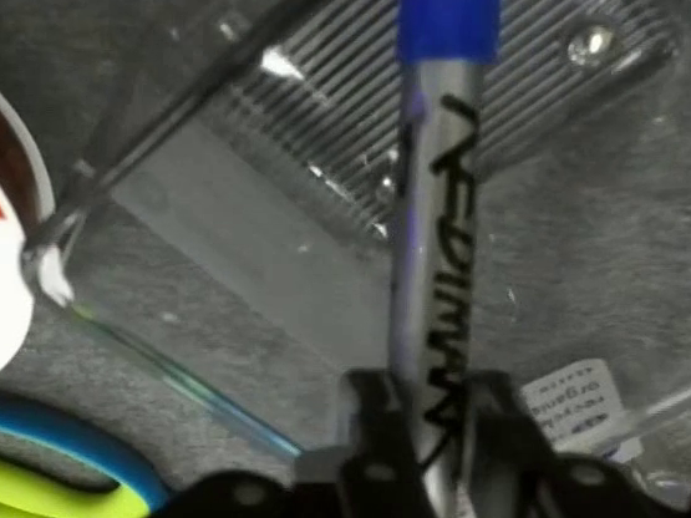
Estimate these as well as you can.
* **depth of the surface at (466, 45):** 14.9 cm
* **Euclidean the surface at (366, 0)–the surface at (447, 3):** 5.0 cm
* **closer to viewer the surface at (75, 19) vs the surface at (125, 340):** the surface at (75, 19)
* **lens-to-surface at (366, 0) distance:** 19.5 cm
